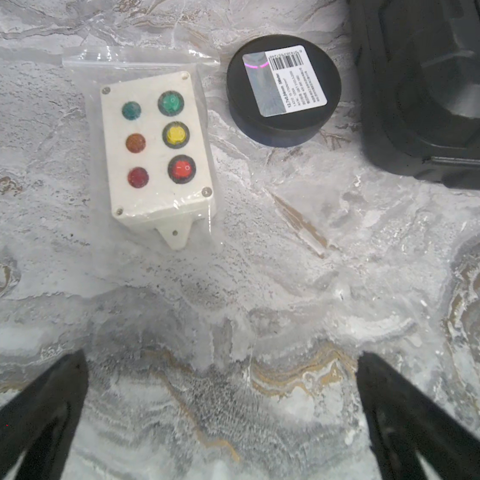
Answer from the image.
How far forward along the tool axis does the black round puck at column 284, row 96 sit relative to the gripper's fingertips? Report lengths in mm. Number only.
153

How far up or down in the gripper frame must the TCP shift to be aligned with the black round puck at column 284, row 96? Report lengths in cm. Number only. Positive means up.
6.2

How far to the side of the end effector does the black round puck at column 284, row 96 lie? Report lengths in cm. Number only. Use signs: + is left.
-4.4

